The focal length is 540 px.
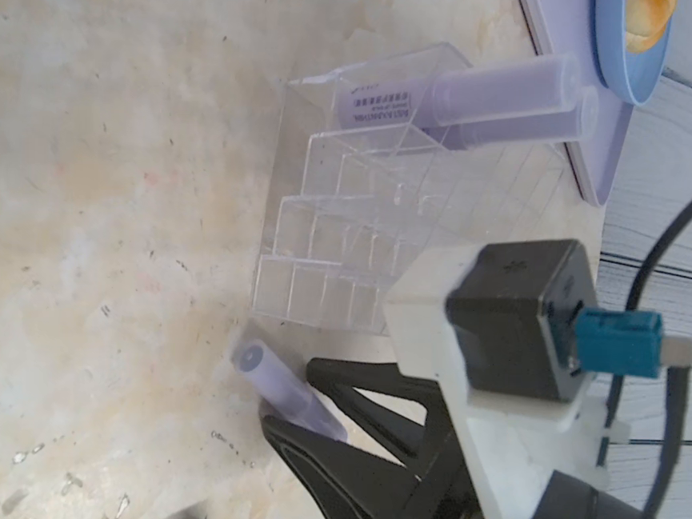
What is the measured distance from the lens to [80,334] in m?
0.16

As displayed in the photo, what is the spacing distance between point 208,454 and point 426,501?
88 millimetres

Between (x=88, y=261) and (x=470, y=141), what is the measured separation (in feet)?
0.45

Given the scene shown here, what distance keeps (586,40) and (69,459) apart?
0.53 m

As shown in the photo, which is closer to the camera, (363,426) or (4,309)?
(4,309)

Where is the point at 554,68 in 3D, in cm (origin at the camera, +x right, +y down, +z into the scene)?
(5.8, -5.2, 17.9)

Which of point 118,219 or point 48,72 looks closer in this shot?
point 48,72

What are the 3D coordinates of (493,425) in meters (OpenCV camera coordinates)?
(0.037, 0.042, 0.156)

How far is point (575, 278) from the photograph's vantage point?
0.496 ft

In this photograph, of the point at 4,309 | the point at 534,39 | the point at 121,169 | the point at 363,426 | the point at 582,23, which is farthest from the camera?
the point at 582,23

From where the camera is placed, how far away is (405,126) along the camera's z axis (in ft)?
0.66

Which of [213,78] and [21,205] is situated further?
[213,78]

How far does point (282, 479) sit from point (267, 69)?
17.7cm

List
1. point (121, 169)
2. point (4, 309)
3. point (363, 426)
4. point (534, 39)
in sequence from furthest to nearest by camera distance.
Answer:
point (534, 39), point (363, 426), point (121, 169), point (4, 309)

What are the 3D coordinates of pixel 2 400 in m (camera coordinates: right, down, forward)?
(-0.102, 0.040, 0.141)

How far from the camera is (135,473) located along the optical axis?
0.605 ft

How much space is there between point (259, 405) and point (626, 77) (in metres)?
0.46

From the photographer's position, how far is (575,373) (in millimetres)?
150

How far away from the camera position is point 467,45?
36.7cm

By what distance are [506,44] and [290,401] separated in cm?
29.1

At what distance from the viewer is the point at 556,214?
550 millimetres

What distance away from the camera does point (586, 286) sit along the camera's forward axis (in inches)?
6.18

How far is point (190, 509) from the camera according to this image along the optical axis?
20.9cm
